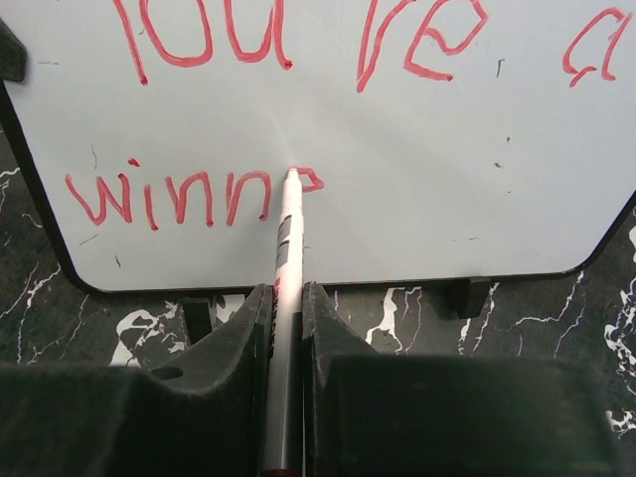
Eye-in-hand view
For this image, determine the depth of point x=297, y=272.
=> 0.146m
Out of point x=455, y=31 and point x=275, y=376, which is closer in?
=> point x=275, y=376
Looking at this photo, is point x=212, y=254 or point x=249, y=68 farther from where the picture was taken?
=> point x=212, y=254
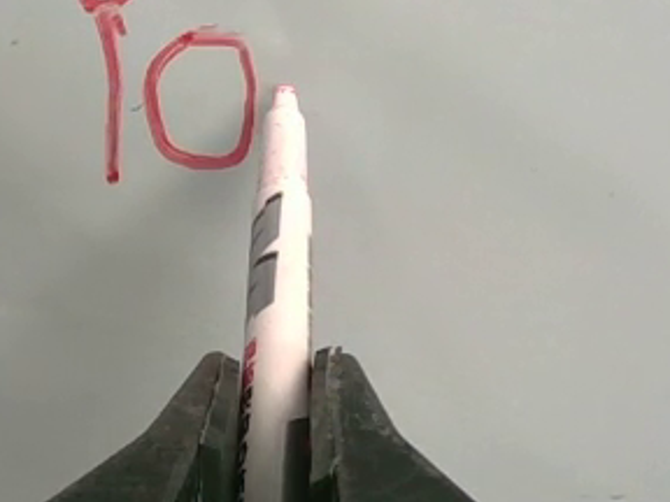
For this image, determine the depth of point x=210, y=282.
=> 0.231m
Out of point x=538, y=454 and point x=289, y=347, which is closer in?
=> point x=289, y=347
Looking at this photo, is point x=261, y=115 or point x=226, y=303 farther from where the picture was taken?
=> point x=226, y=303
